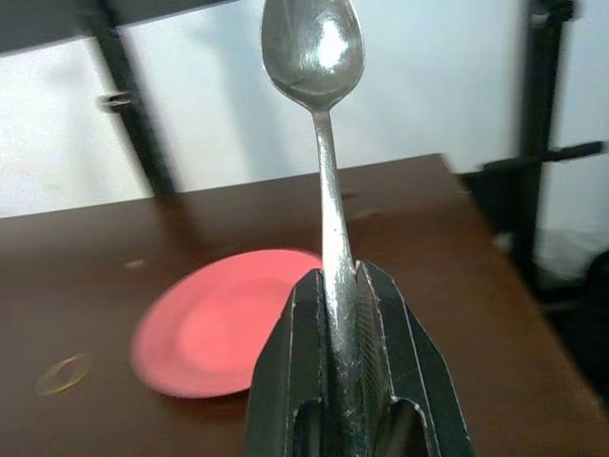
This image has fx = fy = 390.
Operator: Next: the spoon at (329, 189) or the round pink plate at (224, 324), which is closer to the camera?
Robot: The spoon sits closer.
Operator: How far off is the point at (405, 380) from whoever took this picture?
Robot: The point at (405, 380) sits about 67 millimetres away.
Operator: For my depth test, please say which of the point at (383, 295) and the point at (204, 266) is the farther object.
Robot: The point at (204, 266), I'd say.
Operator: From where this photo was taken, how far away is the point at (529, 124)?
Robot: 809 millimetres, roughly.
